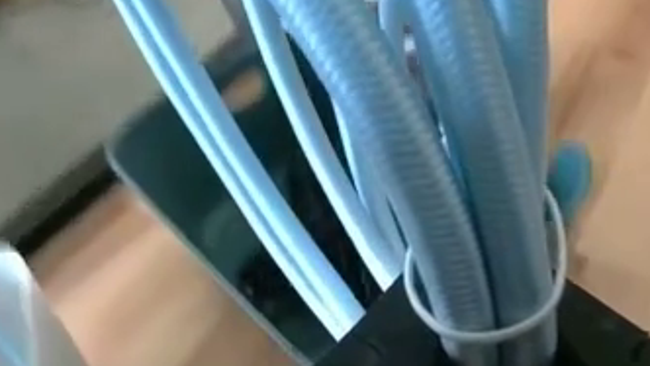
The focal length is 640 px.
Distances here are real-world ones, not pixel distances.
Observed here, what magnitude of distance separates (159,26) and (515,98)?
70mm

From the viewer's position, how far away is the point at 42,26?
8.560 ft

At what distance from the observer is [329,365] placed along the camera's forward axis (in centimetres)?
6.9

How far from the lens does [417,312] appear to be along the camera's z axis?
7.9cm

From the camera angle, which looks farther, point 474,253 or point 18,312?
point 18,312

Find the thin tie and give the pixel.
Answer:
(482, 333)

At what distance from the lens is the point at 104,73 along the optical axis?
7.508 ft

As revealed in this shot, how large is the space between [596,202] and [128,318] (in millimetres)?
265

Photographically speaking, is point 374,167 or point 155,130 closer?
point 374,167

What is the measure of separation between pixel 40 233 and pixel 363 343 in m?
0.385

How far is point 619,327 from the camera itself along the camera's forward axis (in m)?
0.073

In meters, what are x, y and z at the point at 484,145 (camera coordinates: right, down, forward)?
(0.017, -0.004, 0.067)

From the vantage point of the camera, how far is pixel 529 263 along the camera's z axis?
0.230 feet

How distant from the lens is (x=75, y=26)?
8.386 ft

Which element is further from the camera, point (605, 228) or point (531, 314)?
point (605, 228)

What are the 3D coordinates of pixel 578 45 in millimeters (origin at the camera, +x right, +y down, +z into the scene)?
(186, -101, 443)

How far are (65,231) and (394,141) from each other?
1.303 feet

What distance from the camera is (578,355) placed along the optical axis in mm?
68
